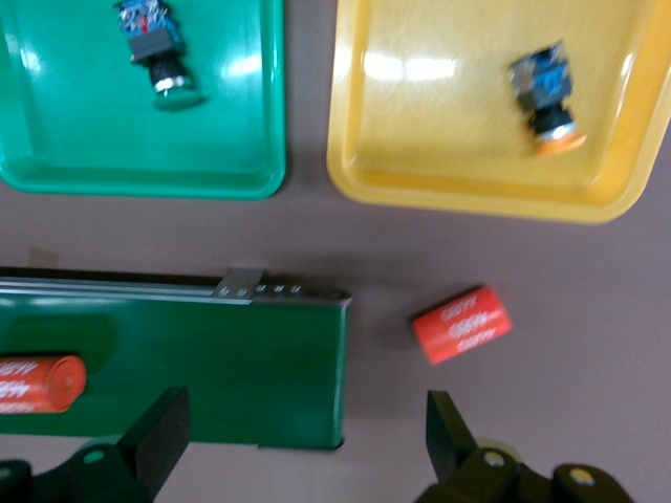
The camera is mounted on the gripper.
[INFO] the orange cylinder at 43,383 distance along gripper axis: 6.1 in
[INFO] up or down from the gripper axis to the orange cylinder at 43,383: down
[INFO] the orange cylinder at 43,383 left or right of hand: left
